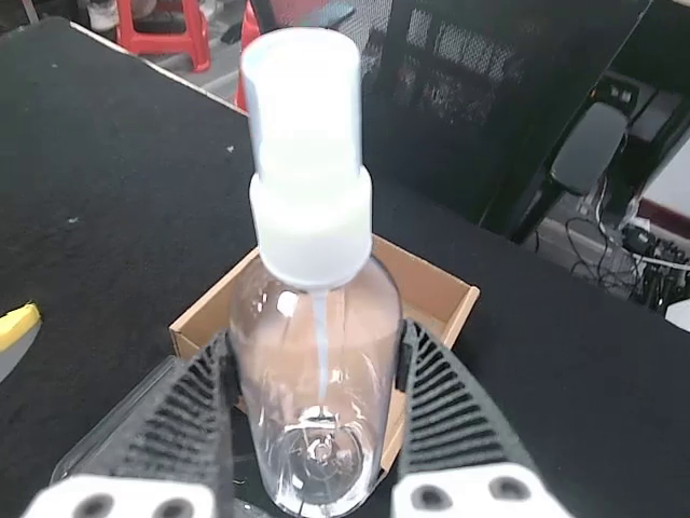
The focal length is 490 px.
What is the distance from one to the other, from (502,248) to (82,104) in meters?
0.432

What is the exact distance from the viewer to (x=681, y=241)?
144.4 cm

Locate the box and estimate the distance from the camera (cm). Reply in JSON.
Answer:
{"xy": [444, 289], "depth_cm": 35.8}

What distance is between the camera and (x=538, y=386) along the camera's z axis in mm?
353

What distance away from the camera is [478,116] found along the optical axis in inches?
22.84

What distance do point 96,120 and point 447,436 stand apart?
1.622ft

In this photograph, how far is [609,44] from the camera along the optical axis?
0.454 metres

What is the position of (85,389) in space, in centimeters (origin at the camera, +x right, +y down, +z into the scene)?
(-16.5, 8.8, 31.9)

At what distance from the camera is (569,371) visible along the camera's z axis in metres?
0.363

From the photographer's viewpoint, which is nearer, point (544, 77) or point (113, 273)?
point (113, 273)

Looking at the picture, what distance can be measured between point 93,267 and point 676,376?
452mm

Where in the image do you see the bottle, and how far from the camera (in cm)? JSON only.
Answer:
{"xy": [313, 368], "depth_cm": 11.1}

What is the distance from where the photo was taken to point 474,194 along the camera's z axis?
25.95 inches

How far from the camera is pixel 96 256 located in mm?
383

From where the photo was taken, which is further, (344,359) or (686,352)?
(686,352)

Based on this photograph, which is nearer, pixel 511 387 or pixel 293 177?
pixel 293 177

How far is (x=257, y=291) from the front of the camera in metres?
0.109

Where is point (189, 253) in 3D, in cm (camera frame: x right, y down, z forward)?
(-12.1, 0.0, 39.4)

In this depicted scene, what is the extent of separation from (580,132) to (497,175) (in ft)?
0.686
